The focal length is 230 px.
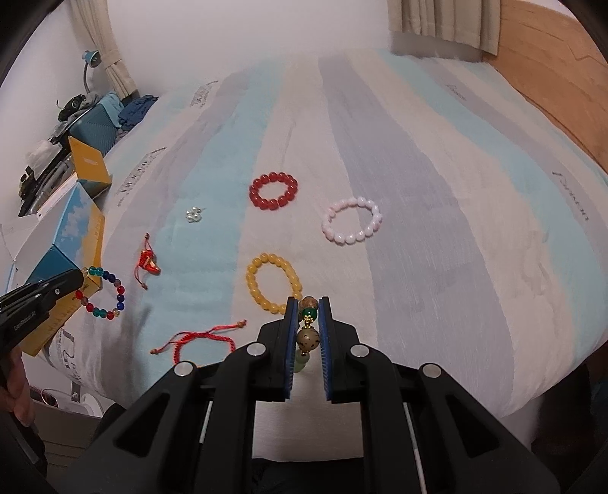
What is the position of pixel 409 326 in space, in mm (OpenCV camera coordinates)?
(95, 75, 202)

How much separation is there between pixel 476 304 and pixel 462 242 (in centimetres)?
8.2

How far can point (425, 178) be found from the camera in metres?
0.315

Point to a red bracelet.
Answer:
(273,191)

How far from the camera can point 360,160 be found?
1.169 ft

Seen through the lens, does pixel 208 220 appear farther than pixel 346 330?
Yes

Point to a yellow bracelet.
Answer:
(274, 282)

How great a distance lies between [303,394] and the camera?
6.99 inches

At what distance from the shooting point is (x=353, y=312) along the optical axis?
21.8 centimetres

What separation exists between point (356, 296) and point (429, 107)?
1.904 ft

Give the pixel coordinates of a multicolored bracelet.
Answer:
(105, 295)

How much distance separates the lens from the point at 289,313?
0.103m

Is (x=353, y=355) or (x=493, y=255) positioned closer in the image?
(x=353, y=355)

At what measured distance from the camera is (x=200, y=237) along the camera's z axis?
300mm

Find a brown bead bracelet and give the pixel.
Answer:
[308, 338]

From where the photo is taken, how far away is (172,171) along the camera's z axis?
1.441 feet

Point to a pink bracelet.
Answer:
[352,225]

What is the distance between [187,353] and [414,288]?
0.248m

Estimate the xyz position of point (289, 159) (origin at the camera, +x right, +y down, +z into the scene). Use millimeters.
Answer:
(-37, -151, 381)

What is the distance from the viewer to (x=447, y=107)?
0.497 meters

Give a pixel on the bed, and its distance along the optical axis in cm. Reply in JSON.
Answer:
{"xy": [437, 228], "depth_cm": 26.0}

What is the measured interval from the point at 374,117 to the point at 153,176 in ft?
1.760
